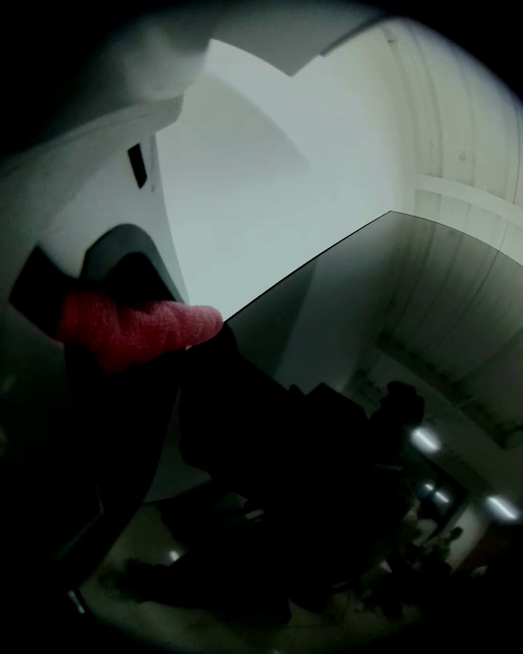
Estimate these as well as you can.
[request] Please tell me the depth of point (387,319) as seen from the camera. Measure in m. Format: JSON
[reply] {"answer_m": 1.55}
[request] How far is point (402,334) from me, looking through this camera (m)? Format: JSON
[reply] {"answer_m": 1.47}
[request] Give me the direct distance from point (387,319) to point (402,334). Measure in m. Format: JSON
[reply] {"answer_m": 0.24}
